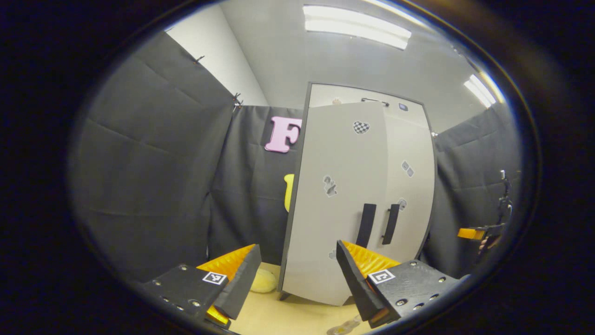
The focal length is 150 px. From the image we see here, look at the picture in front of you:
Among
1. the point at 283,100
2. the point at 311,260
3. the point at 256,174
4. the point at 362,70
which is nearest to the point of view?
the point at 311,260

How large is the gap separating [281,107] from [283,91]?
1604mm

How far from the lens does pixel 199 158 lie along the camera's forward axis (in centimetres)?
82.6

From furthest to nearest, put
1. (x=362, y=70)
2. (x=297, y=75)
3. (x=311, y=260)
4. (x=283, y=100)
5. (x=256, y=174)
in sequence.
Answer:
(x=283, y=100) → (x=297, y=75) → (x=362, y=70) → (x=256, y=174) → (x=311, y=260)

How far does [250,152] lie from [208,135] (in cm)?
35.6

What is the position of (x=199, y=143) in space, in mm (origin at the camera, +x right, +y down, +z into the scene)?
(-643, -202, 817)

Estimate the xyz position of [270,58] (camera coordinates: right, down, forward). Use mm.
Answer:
(-385, -1854, 1575)

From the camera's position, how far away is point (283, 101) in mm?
2690

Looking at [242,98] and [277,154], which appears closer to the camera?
[277,154]

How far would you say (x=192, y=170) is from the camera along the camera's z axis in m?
0.771

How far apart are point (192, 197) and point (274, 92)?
2504 millimetres

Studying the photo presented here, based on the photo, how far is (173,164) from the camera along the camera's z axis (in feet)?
2.045

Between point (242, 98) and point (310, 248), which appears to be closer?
point (310, 248)

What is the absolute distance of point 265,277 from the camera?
0.597 metres

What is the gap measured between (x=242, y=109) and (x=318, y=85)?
2.793 feet

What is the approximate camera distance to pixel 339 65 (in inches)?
61.45

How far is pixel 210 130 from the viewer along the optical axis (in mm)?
909

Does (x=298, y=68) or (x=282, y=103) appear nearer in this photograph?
(x=298, y=68)

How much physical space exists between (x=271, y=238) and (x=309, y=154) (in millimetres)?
759

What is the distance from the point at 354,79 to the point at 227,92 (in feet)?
6.141

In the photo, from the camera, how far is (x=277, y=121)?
112.3 cm

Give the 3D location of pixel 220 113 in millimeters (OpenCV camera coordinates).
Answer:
(-604, -513, 994)

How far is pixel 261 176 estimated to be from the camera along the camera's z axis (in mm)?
1010
